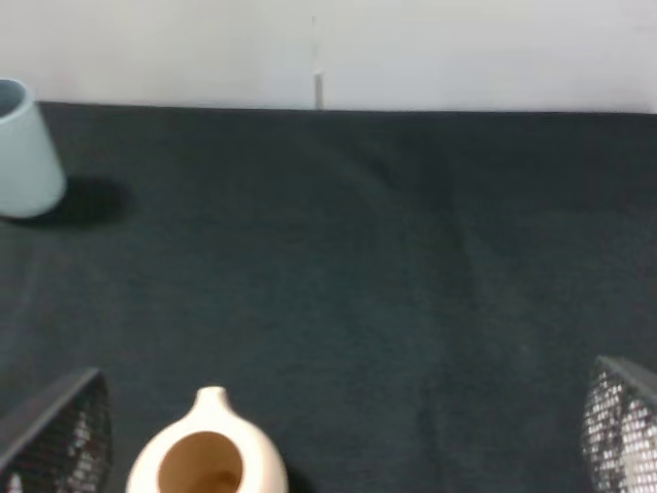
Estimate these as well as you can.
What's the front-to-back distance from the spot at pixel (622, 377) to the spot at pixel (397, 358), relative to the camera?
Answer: Roughly 35 cm.
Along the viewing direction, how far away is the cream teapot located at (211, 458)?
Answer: 37 cm, roughly.
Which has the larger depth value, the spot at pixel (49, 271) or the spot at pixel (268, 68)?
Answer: The spot at pixel (268, 68) is the more distant one.
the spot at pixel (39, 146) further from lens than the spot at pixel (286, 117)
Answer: No
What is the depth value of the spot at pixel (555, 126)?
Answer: Approximately 64 cm.
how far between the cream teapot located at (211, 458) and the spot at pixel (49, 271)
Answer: Roughly 23 cm in a straight line.
